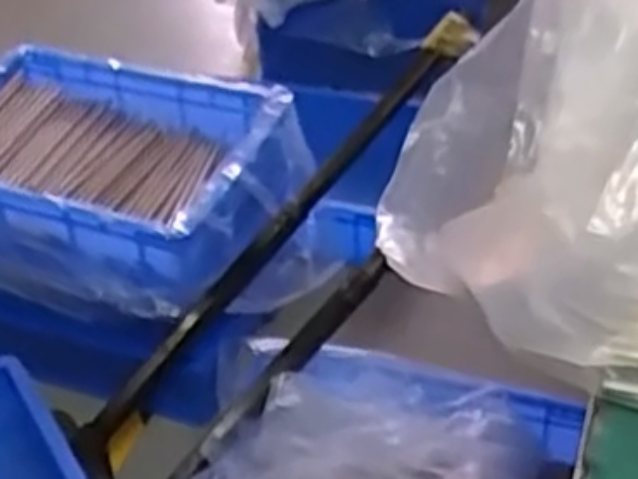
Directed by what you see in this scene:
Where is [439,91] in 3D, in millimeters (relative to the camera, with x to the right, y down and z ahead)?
(58, -72, 518)

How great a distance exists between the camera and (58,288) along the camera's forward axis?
1188 millimetres

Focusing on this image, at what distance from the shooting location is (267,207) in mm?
1241

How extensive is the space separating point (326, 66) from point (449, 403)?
31.48 inches

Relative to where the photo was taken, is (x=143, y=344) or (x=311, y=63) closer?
(x=143, y=344)

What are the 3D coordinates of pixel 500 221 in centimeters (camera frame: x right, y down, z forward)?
(6.0, -0.6, 35.3)

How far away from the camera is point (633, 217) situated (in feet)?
1.139

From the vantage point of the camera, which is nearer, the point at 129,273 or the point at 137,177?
the point at 129,273

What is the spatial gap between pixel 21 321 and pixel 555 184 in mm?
1090

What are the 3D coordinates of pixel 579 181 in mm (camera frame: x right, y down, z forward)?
(81, -18, 333)

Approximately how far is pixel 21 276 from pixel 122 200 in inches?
7.04

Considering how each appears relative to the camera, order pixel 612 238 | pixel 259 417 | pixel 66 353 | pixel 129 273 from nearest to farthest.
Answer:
pixel 612 238 → pixel 259 417 → pixel 129 273 → pixel 66 353

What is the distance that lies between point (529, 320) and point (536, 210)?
0.177 feet

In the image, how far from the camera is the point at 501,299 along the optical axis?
1.272 ft

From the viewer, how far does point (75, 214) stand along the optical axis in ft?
3.865

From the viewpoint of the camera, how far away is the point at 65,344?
1.327 metres

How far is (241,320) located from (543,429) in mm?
373

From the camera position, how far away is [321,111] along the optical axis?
169.6cm

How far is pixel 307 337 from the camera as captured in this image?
3.619ft

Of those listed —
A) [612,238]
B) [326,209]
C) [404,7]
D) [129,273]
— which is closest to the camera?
[612,238]

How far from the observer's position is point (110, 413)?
1336 mm

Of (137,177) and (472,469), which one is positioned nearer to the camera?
(472,469)

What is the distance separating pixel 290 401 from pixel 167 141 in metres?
0.422
